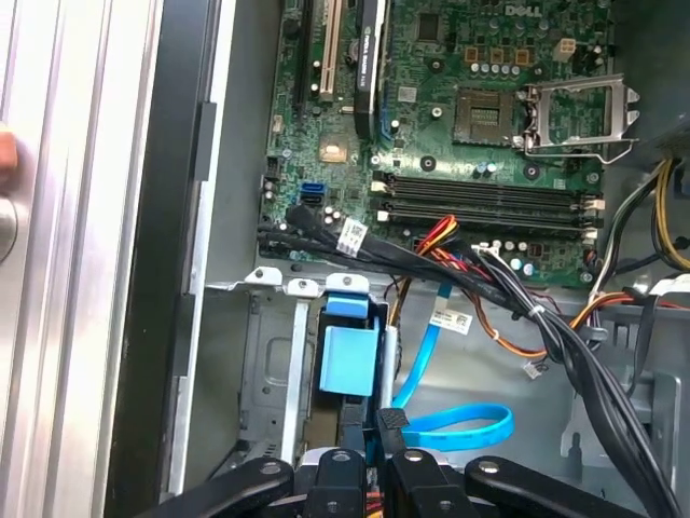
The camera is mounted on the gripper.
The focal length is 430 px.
What is the distance between the camera and pixel <520, 392>, in cm? It's about 31.7 cm away.
What is the distance between the camera and the cage at <348, 362>, in cm? It's about 17.1 cm away.
What is the distance between the camera and the motherboard at <485, 97>, in cm? It's about 31.3 cm away.
What is the distance between the camera and pixel <658, 79>, in cm? It's about 26.4 cm away.
What is the distance between the camera and pixel <410, 110>, in cm? It's about 31.8 cm away.
What is the distance between the camera and pixel <314, 342>, in cm? It's about 17.8 cm away.
What distance is pixel <461, 160> from the camera at, in cm? I'd say 31.4 cm.
how far apart the motherboard at <485, 97> and the cage at <348, 362>
Report lengths in cm. Roughly 23.8 cm in a straight line.
